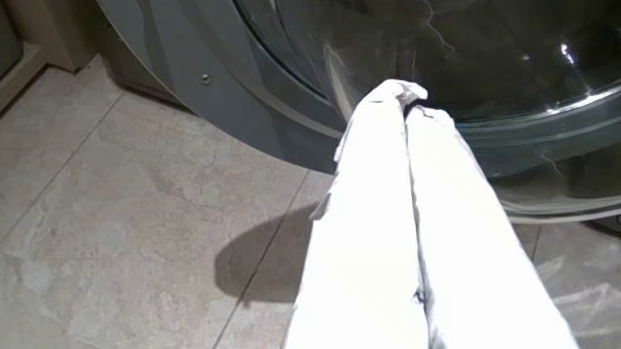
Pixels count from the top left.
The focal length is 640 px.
The surface at (240, 312) — depth? Tell me briefly.
Answer:
The surface at (240, 312) has a depth from the camera of 33.2in.
For the log: distance between the surface at (148, 115) and the surface at (113, 191)? Tell me briefly.
Answer:
The distance separating the surface at (148, 115) and the surface at (113, 191) is roughly 6.0in.
camera to the surface at (231, 248) distance pls
Tell me briefly.
Answer:
From the lens, the surface at (231, 248) is about 35.5in away.
